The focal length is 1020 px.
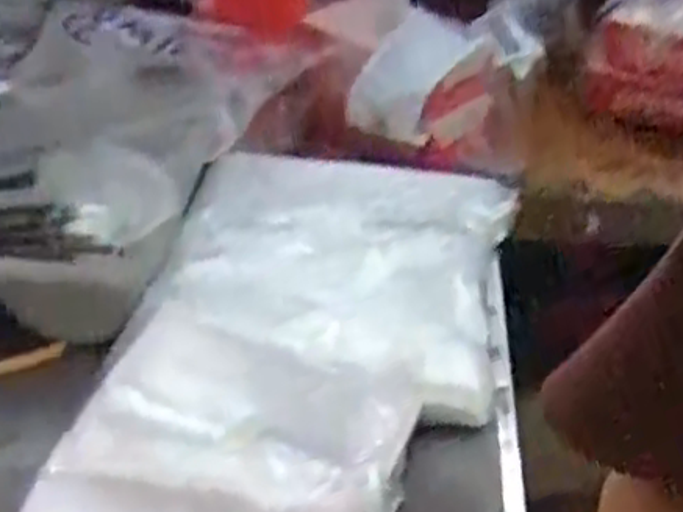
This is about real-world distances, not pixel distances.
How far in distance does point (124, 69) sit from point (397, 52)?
24.7cm

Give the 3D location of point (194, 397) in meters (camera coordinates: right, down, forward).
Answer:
(-0.101, 0.098, 0.711)

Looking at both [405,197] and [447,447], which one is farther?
[405,197]

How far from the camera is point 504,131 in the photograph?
1.012 meters

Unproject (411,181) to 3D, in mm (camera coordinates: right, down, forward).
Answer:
(65, -69, 947)

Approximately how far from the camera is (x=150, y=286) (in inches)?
31.43

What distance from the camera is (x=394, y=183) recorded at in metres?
0.938

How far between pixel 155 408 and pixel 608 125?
1.945 ft

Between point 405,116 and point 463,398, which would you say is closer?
point 463,398

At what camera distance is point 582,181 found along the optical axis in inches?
39.45

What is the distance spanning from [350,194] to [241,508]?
1.167 ft

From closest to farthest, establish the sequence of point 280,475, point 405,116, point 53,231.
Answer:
1. point 280,475
2. point 53,231
3. point 405,116

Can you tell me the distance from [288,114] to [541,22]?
318mm

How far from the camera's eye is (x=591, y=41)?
1055mm

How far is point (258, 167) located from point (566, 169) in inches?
12.20

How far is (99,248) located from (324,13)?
1.107 ft

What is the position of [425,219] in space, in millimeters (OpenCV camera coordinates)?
(75, -32, 899)

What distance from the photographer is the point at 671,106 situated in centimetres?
106.1

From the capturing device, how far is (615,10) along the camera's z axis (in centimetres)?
105.2

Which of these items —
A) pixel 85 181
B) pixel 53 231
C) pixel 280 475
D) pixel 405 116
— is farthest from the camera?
pixel 405 116

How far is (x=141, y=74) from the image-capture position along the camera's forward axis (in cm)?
87.6

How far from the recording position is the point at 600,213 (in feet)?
3.340

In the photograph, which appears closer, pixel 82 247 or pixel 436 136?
pixel 82 247
